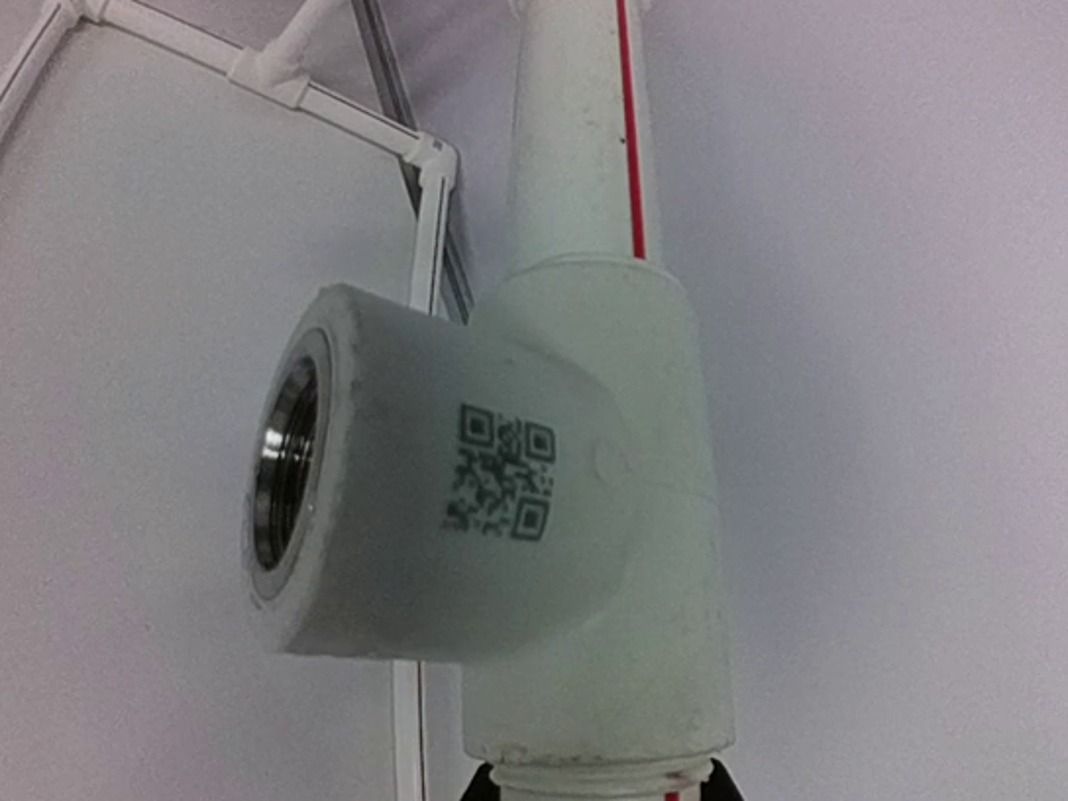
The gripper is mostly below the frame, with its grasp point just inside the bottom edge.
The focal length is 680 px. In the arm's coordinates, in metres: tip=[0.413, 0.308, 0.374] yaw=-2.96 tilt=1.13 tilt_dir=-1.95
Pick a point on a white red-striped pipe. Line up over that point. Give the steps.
White red-striped pipe: pixel (578, 150)
Where the gripper would land: (140, 698)
Gap right in the image ≈ -0.032 m (as if seen from straight overhead; perspective puts the point's pixel right of the landing spot)
Gap up in the image ≈ 0.085 m
Image right, in the arm's axes = (cos(yaw), sin(yaw)) = (cos(-2.96), sin(-2.96)) = (-0.984, -0.181)
Image up, in the arm's axes = (-sin(yaw), cos(yaw)) = (0.181, -0.984)
Move = gap right × image right + gap up × image up = -0.032 × (-0.984, -0.181) + 0.085 × (0.181, -0.984) = (0.047, -0.078) m
Target = tip + move = (0.413, 0.308) + (0.047, -0.078) = (0.460, 0.230) m
Distance to move = √(0.047² + (-0.078)²) = 0.091 m
Lined up before the move (within 0.02 m)? 0.091 ≥ 0.02, so no
